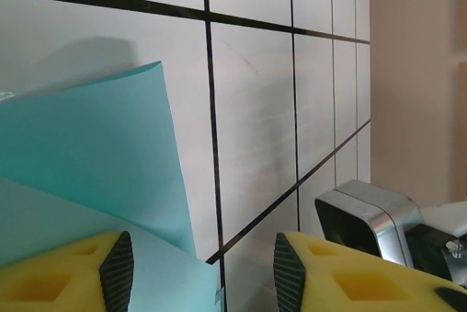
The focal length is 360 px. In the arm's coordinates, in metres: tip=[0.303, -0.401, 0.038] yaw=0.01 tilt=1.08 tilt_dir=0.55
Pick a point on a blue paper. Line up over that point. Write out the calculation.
Blue paper: pixel (92, 144)
Going straight down, the gripper lands at: (123, 230)
Error right in the image ≈ -0.012 m
Error up in the image ≈ 0.026 m
Image right, in the arm's axes = (cos(yaw), sin(yaw)) = (cos(0.01), sin(0.01)) = (1.000, 0.010)
Image up, in the arm's axes = (-sin(yaw), cos(yaw)) = (-0.010, 1.000)
Move = error right · image right + error up · image up = -0.012 · (1.000, 0.010) + 0.026 · (-0.010, 1.000) = (-0.012, 0.026) m
Target = tip + move = (0.303, -0.401) + (-0.012, 0.026) = (0.291, -0.375) m
Distance to move = √((-0.012)² + 0.026²) = 0.029 m
Lined up to begin with (within 0.02 m)? 0.029 ≥ 0.02, so no
